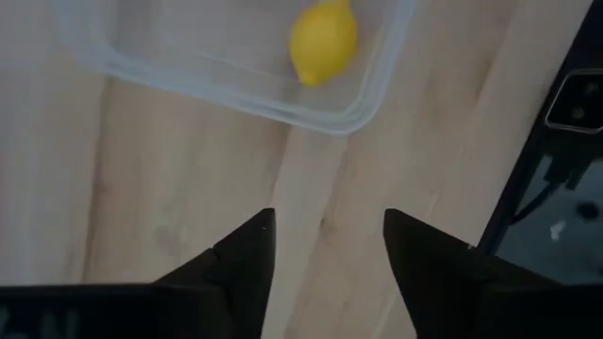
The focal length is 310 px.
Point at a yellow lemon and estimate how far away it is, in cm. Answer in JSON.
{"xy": [323, 31], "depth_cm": 19.7}
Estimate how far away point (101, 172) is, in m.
0.243
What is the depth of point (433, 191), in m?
0.281
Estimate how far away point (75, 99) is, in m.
0.227
